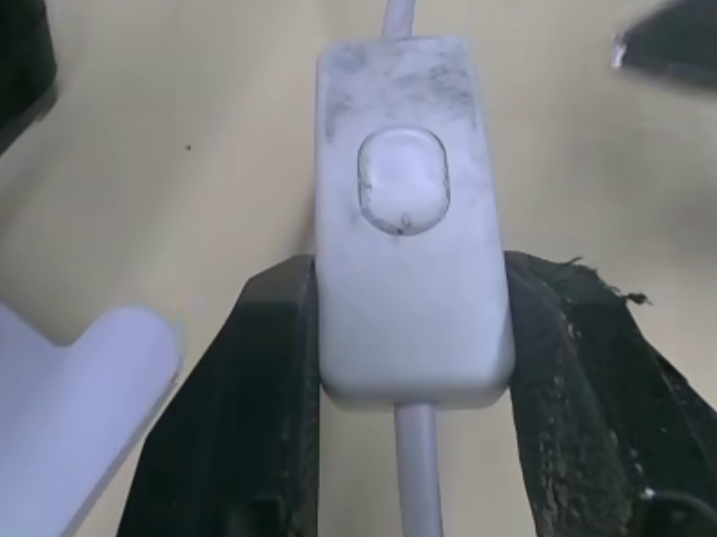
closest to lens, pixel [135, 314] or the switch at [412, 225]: switch at [412, 225]
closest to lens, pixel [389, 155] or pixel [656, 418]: pixel [656, 418]
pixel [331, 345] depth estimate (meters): 0.09
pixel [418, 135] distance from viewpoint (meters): 0.09
